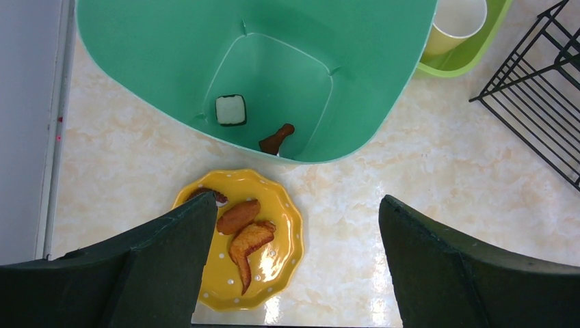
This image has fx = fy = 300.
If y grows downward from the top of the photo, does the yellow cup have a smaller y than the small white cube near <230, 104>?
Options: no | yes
yes
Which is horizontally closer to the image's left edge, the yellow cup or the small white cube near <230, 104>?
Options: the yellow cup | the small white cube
the small white cube
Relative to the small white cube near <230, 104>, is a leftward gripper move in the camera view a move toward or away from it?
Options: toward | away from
toward
